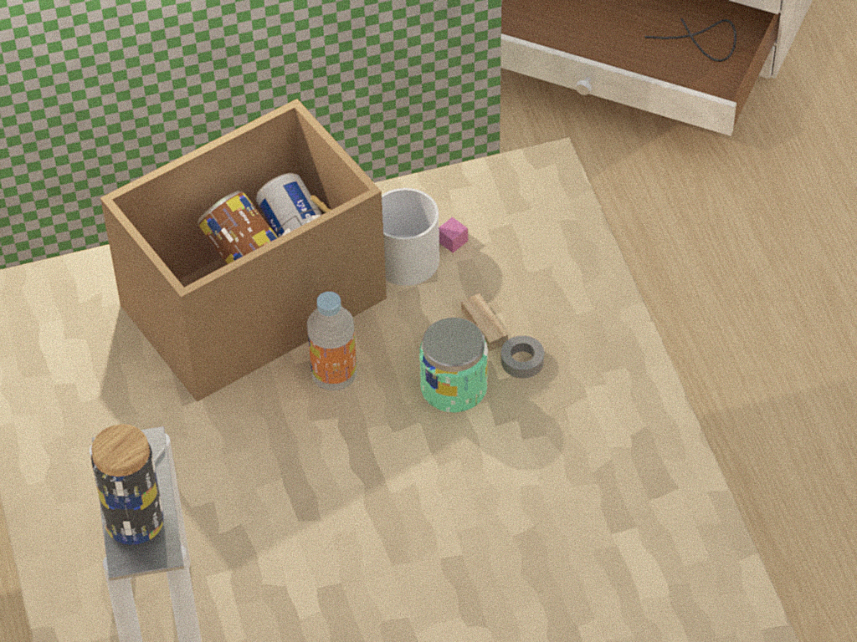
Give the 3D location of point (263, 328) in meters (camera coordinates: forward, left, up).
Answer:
(3.177, 0.215, -0.009)

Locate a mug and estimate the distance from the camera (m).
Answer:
[410,236], 3.366 m

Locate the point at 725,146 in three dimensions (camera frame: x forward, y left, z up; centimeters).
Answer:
(429.8, -52.2, 30.7)

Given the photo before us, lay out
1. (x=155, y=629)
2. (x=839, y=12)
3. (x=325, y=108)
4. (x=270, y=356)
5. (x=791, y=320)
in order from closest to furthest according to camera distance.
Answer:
(x=155, y=629) < (x=270, y=356) < (x=325, y=108) < (x=791, y=320) < (x=839, y=12)

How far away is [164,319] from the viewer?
10.319 feet

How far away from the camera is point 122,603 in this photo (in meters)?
2.781

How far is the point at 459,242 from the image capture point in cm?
334.6

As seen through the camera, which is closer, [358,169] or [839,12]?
[358,169]

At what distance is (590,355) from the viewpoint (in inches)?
127.47

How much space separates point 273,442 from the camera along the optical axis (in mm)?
3158

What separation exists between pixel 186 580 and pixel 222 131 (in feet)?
3.827

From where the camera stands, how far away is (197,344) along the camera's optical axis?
3.115 m

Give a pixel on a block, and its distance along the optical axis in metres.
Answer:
(484, 321), 3.250 metres

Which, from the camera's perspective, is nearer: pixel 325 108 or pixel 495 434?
pixel 495 434

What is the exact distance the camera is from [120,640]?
2854 mm

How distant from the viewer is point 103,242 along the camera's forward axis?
3.894 metres

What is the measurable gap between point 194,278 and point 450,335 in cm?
40.4

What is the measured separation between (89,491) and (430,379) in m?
0.459

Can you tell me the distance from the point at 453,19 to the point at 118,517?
4.256 ft
